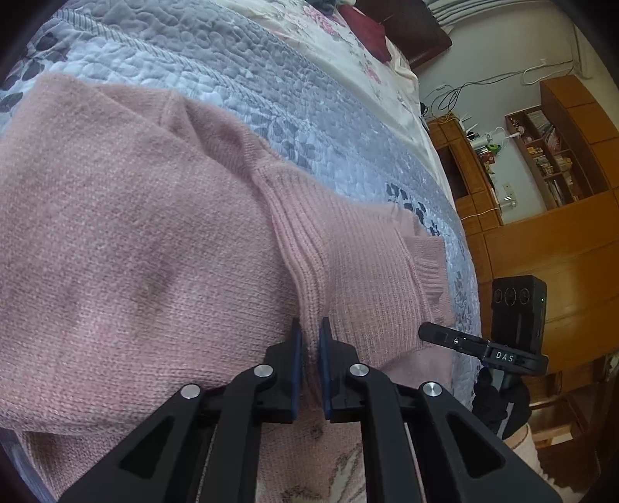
Give me the range from the camera to the pink sweater at 135,240. No need to be exact. Reply in plain English.
=> In this image, the depth of the pink sweater at 135,240 is roughly 3in.
Which has more distance from the camera: pixel 487,213 or pixel 353,431? Reply in plain English.
=> As for pixel 353,431 and pixel 487,213, the farther away is pixel 487,213.
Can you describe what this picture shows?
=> A black gripper is poised over a pink knitted garment lying on blue floral bedding, with another black device at the right and wooden furniture in the background.
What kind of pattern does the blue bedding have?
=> The blue bedding has a quilted texture with darker floral or leafy prints.
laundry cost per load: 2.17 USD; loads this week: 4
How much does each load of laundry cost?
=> Each load of laundry costs 2.17 USD.
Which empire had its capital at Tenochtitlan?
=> The Aztec Empire
does the camera sit more than 2.5in from pixel 315,324
=> yes
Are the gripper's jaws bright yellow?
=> No, the gripper's jaws are black.
How far off is pixel 368,228 from whoever took this picture? No need to be exact. Reply in plain English.
=> Pixel 368,228 sits 8in from the camera.
